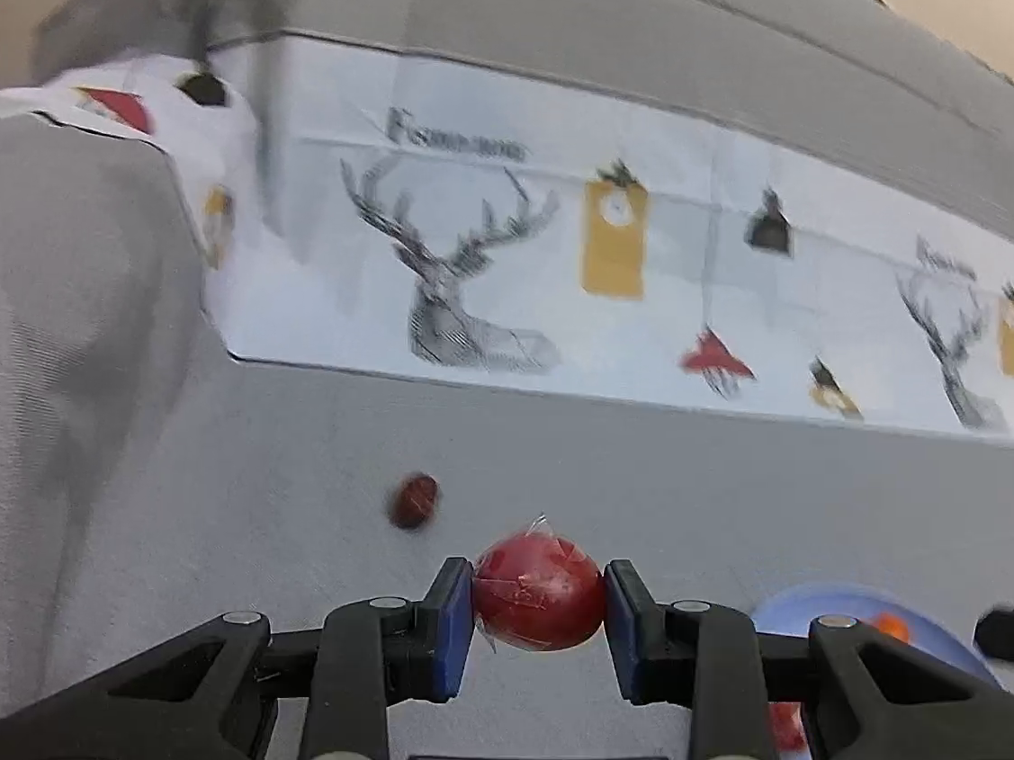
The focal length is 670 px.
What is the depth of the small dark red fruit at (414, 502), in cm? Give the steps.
Actual size ≈ 3.4 cm
Edge pixels: (401, 530), (428, 475)
Size in the image = sqrt((428 - 401)^2 + (530 - 475)^2) = 61 px
Distance from the camera = focal length * actual size / size in the image = 670 * 3.4 / 61 = 37.3 cm
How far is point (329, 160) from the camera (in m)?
0.525
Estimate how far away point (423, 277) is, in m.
0.555
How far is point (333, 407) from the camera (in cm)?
42.9
